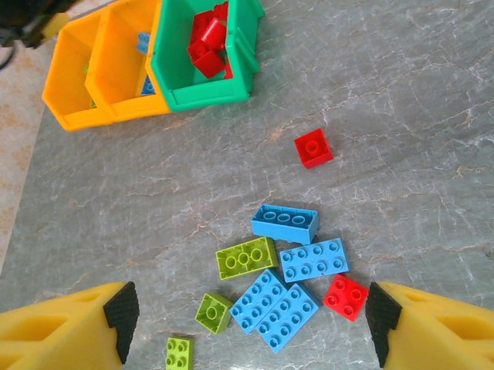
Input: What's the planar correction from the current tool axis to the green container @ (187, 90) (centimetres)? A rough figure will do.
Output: Left: 8 centimeters, up: 1 centimeter.
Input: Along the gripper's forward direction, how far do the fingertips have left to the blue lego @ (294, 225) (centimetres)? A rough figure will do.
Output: 19 centimeters.
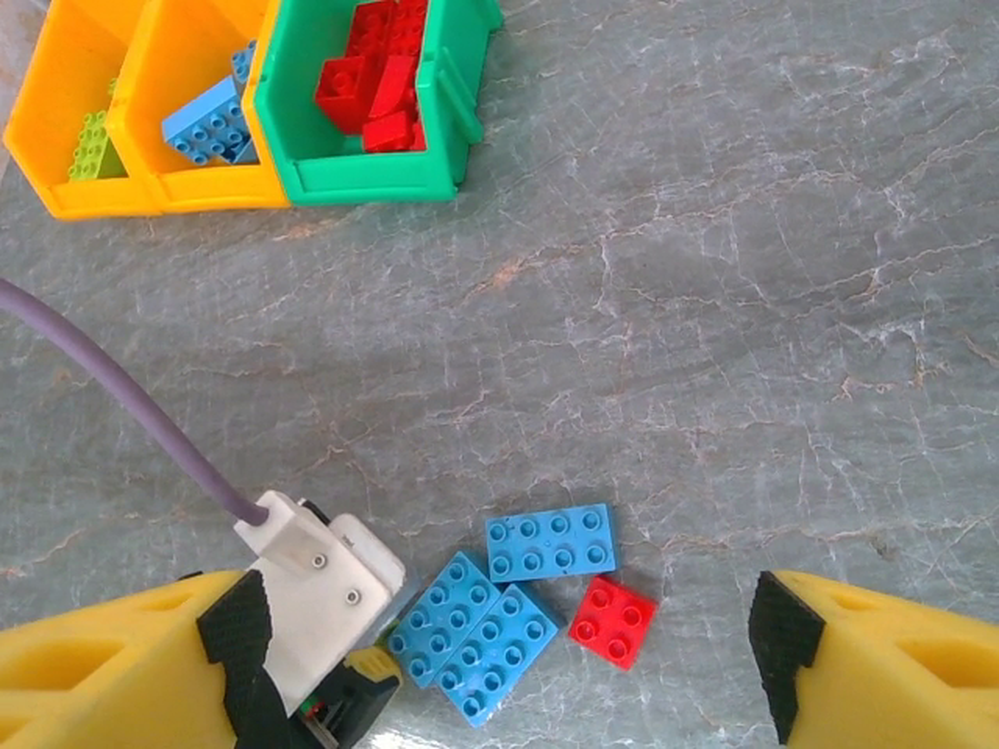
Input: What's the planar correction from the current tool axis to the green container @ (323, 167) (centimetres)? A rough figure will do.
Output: Left: 11 centimeters, up: 2 centimeters.
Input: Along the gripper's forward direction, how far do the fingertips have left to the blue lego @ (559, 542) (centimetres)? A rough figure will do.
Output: 16 centimeters.
